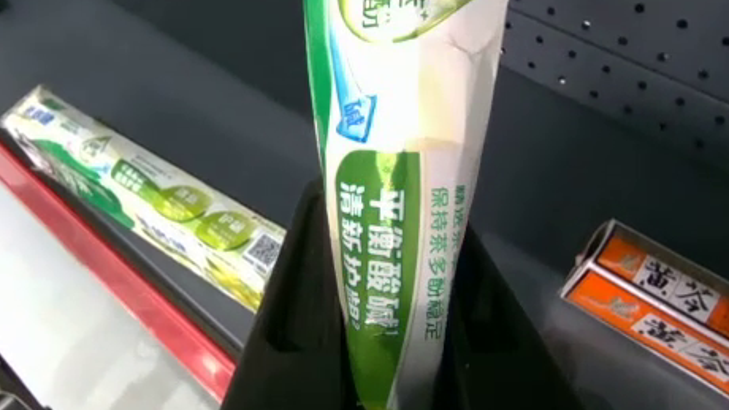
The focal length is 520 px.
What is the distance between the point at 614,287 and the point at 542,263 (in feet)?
0.176

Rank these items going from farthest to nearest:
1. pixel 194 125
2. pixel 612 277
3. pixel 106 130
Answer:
pixel 194 125
pixel 106 130
pixel 612 277

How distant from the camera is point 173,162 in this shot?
394 mm

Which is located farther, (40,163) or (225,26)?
(225,26)

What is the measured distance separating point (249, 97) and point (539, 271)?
10.53 inches

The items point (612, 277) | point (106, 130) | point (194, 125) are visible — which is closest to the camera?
point (612, 277)

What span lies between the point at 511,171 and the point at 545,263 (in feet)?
0.225

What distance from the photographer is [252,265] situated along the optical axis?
269 mm

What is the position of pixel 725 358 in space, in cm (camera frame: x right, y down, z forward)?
(17.7, 7.6, 26.0)

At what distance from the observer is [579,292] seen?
0.973 ft

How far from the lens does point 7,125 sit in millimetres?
341

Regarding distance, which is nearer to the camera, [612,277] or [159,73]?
[612,277]

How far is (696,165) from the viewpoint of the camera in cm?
35.3

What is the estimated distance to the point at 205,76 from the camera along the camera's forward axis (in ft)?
1.480

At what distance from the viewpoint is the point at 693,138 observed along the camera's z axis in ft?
1.147

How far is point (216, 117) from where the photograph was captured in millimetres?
422

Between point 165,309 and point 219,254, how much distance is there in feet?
0.257

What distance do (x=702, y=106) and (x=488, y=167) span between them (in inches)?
5.28

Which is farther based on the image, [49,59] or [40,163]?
[49,59]

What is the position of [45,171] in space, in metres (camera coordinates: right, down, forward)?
(-0.240, -0.025, 0.376)

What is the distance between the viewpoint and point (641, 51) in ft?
1.093

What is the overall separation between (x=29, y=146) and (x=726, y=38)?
0.443 m

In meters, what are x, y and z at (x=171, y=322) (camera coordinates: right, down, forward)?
(-0.122, 0.074, 0.321)
